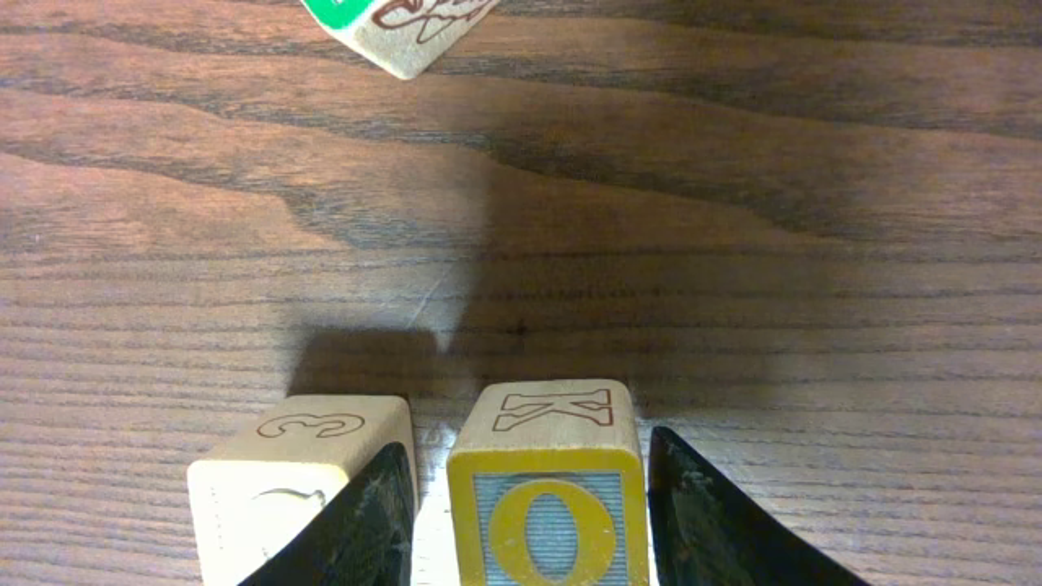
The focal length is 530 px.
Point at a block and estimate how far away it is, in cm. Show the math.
Location: (544, 458)
Edges: (449, 489), (643, 480)
Size in pixels = √((643 - 449)² + (489 - 480)²) = 194 px
Real size ≈ 2.9 cm
Depth = focal length × real size / size in pixels = 530 × 2.9 / 194 = 7.9 cm
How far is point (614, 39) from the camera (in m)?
0.10
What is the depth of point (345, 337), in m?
0.11
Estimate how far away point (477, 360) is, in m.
0.11
